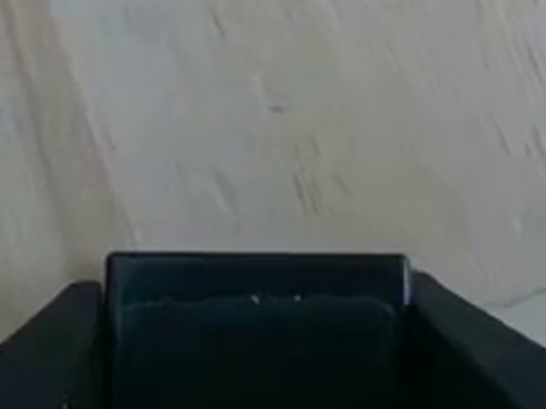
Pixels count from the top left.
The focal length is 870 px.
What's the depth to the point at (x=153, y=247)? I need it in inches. 4.1 inches
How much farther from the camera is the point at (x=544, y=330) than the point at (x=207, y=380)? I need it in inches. 0.8 inches
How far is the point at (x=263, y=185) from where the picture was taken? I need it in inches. 4.1 inches
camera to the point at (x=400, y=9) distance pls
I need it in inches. 4.3 inches
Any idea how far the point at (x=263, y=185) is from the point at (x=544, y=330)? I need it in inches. 1.5 inches
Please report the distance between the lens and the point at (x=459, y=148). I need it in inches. 4.2 inches
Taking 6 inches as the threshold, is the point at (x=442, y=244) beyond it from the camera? no
